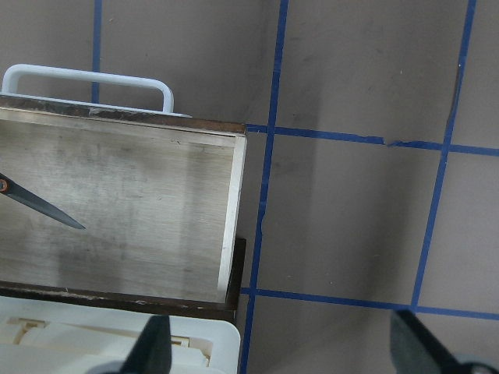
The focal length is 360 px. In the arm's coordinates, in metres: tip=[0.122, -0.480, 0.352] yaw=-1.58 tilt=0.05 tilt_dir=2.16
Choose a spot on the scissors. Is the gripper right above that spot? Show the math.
Scissors: pixel (9, 187)
Spot straight below the gripper: (271, 196)
Gap right in the picture ≈ -0.219 m
Gap up in the picture ≈ 0.045 m
Picture right, in the arm's axes = (cos(yaw), sin(yaw)) = (cos(-1.58), sin(-1.58)) = (-0.009, -1.000)
Picture up, in the arm's axes = (-sin(yaw), cos(yaw)) = (1.000, -0.009)
Move = gap right × picture right + gap up × picture up = -0.219 × (-0.009, -1.000) + 0.045 × (1.000, -0.009) = (0.047, 0.219) m
Target = tip + move = (0.122, -0.480) + (0.047, 0.219) = (0.169, -0.261) m
Length of the move = √(0.047² + 0.219²) = 0.224 m
Lined up (within 0.02 m)? 0.224 ≥ 0.02, so no
